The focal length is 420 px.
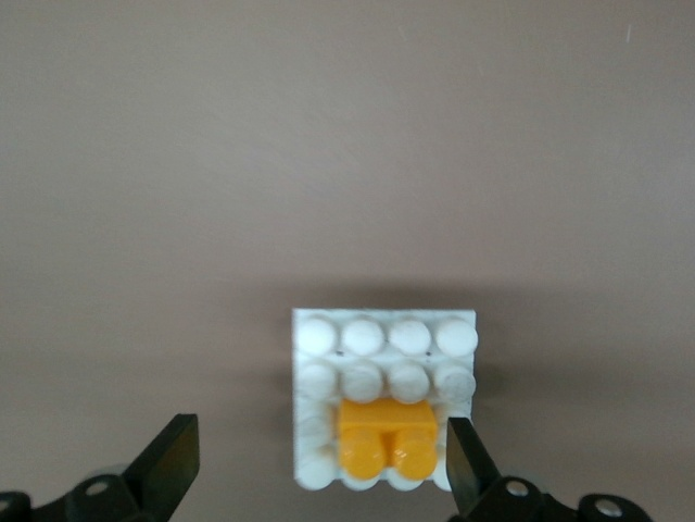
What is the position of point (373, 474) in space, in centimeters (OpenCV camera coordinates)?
(1.3, 12.3, 24.6)

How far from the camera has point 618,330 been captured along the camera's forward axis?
296mm

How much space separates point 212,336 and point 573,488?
0.947 ft

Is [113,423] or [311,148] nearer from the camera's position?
[311,148]

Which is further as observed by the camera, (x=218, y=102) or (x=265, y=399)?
(x=265, y=399)

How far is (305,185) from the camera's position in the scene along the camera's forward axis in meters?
0.29

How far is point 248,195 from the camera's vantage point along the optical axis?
0.943ft

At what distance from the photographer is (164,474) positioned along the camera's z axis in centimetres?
12.3

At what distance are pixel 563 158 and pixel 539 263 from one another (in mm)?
73

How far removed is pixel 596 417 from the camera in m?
0.30

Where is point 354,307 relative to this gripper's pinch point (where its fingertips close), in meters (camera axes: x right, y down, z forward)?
(0.013, -0.033, 0.133)

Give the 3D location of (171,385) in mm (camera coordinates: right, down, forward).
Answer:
(-130, 87, 303)

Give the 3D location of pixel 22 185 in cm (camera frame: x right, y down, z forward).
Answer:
(-22.5, -5.5, 28.6)

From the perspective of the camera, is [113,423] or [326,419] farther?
[113,423]

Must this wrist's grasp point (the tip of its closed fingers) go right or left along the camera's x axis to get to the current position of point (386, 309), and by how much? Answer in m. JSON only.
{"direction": "right", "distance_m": 0.035}

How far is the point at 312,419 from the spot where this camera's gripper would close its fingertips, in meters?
0.13

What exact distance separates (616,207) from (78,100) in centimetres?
37.1

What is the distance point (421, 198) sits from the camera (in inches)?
11.30

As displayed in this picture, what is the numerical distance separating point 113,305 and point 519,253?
287mm

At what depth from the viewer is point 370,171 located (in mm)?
285

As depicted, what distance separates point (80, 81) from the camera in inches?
10.93

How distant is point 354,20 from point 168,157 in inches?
6.04

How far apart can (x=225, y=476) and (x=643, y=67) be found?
40.8 cm

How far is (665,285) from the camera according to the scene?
0.961 feet

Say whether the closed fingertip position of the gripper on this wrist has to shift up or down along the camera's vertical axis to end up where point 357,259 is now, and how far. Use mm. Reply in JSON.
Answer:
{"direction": "up", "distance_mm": 67}
